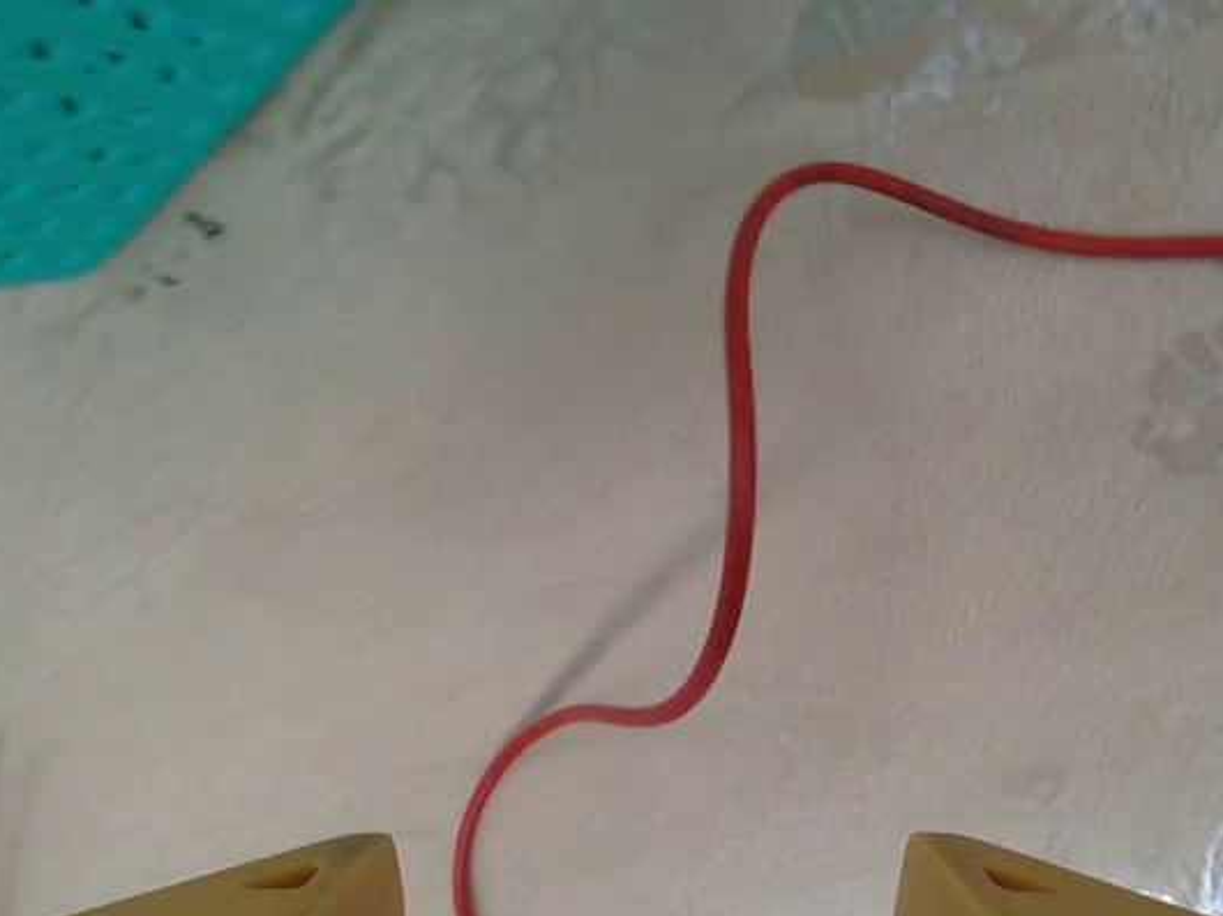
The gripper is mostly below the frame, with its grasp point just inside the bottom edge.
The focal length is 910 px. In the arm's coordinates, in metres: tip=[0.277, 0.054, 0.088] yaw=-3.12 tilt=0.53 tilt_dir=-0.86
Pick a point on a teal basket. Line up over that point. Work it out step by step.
Teal basket: at (63, 114)
Spot straight below the gripper: (801, 707)
Gap right in the image ≈ -0.115 m
Gap up in the image ≈ 0.103 m
Image right, in the arm's axes = (cos(yaw), sin(yaw)) = (cos(-3.12), sin(-3.12)) = (-1.000, -0.022)
Image up, in the arm's axes = (-sin(yaw), cos(yaw)) = (0.022, -1.000)
Move = gap right × image right + gap up × image up = -0.115 × (-1.000, -0.022) + 0.103 × (0.022, -1.000) = (0.117, -0.100) m
Goal = tip + move = (0.277, 0.054) + (0.117, -0.100) = (0.394, -0.046) m
Distance to move = √(0.117² + (-0.100)²) = 0.154 m
Lined up already (within 0.02 m)? 0.154 ≥ 0.02, so no
